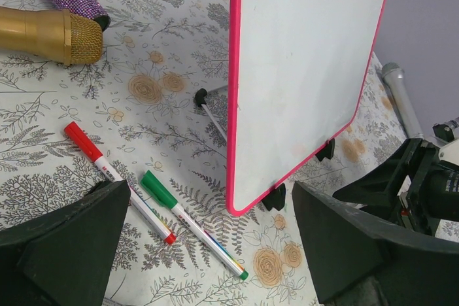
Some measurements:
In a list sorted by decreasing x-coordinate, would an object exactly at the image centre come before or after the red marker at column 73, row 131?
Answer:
before
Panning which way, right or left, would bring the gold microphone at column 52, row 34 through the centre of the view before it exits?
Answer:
left
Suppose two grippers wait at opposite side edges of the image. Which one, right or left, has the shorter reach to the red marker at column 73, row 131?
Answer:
left
